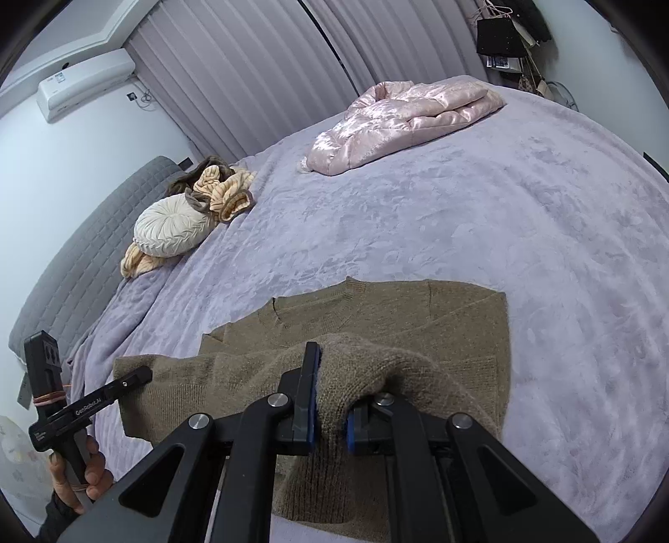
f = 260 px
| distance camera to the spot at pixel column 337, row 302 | 12.8 inches |
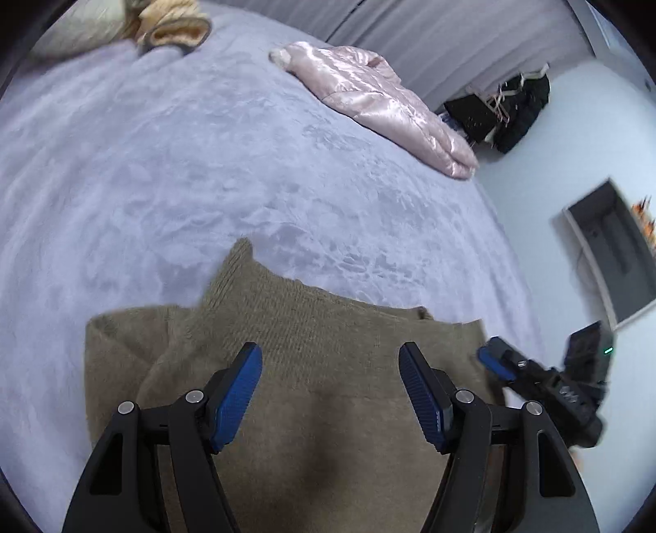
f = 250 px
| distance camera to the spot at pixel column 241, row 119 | 9.4 inches |
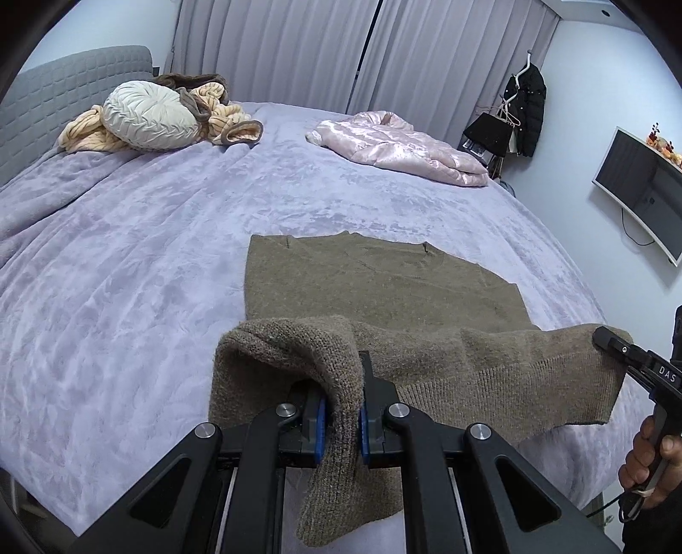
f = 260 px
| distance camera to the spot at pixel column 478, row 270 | 16.6 inches |
